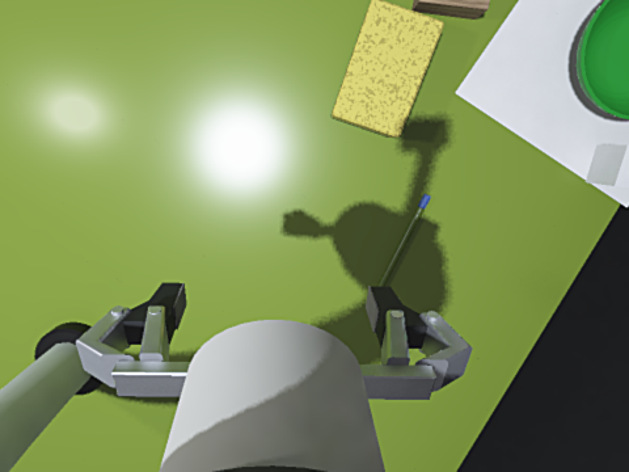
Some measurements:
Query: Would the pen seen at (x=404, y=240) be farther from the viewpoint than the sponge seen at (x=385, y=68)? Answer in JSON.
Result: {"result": true}
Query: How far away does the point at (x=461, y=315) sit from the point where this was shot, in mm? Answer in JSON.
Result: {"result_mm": 435}
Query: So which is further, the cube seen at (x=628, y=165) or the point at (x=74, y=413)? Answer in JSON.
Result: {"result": "point at (x=74, y=413)"}
